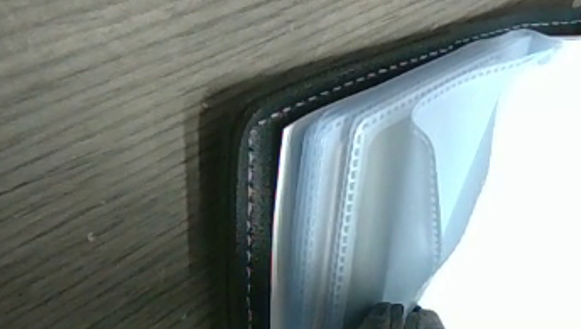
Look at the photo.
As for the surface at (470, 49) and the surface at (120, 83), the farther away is the surface at (470, 49).
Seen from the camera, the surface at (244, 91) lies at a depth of 11.2 cm.
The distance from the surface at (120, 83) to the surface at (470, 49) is 7.8 cm.
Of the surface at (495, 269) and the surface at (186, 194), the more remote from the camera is the surface at (495, 269).
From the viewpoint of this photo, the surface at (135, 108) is 9.9 cm away.
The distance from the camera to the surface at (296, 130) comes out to 11.6 cm.
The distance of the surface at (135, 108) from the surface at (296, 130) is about 2.7 cm.
